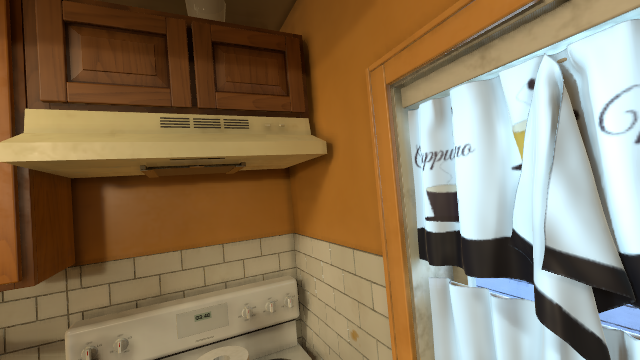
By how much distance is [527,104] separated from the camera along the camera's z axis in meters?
0.43

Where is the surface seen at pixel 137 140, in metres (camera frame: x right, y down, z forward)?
(-0.456, -0.099, 0.721)

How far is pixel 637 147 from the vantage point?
342mm

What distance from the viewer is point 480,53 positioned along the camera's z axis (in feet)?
1.62

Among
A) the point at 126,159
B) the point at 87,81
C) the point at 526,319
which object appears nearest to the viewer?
the point at 526,319

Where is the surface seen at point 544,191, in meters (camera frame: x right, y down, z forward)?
(0.300, 0.015, 0.385)

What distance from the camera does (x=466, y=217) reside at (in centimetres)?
52.0

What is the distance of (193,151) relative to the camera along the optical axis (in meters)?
0.76

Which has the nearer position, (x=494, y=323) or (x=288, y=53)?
(x=494, y=323)

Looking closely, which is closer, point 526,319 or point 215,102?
point 526,319

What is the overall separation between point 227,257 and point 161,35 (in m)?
0.82

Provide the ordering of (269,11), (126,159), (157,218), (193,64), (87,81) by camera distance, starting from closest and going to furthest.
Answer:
(126,159) → (87,81) → (193,64) → (157,218) → (269,11)

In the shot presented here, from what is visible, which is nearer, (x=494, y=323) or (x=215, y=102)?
(x=494, y=323)

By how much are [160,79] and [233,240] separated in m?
0.66

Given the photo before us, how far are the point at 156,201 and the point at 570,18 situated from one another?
1227mm

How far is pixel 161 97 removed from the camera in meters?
0.84

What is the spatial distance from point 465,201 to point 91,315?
3.986 feet

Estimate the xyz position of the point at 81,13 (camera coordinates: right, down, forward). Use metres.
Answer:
(-0.637, -0.444, 0.770)

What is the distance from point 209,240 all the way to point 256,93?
61.6cm

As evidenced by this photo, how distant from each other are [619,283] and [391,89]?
50.7cm

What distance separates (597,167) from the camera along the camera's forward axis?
384 millimetres

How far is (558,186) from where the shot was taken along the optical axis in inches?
14.57

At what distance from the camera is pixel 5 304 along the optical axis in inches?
35.20
